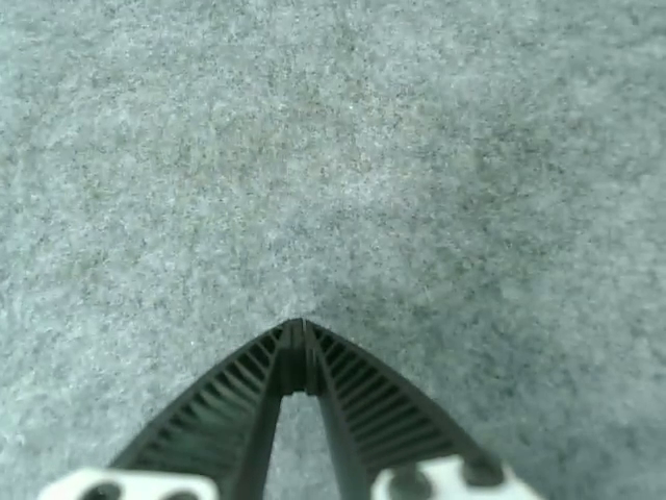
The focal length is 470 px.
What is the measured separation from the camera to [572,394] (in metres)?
0.15

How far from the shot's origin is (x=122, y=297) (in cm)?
15.9

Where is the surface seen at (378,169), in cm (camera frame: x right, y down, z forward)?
(1.9, -2.7, 16.3)

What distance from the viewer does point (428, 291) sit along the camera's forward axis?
157 mm

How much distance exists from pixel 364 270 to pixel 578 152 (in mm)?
84

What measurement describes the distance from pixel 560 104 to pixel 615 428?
0.356 ft

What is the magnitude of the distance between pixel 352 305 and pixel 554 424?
0.241 ft

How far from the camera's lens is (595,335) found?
0.15 meters

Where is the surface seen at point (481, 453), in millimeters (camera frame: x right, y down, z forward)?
(27, 35, 81)

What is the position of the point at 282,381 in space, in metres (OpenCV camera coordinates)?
(-0.011, 0.034, 0.120)

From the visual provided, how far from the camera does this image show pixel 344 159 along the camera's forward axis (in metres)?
0.16

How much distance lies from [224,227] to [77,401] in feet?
0.24

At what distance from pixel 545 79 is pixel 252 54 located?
0.341 ft

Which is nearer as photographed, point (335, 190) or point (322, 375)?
point (322, 375)

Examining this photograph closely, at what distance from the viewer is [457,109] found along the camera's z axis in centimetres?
16.6

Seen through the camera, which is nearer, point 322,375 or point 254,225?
point 322,375

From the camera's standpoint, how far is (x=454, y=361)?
154 mm

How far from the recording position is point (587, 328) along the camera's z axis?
0.505 feet

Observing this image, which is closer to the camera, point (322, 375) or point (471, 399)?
point (322, 375)

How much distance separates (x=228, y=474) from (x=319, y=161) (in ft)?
0.36

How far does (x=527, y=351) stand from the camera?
0.15 meters
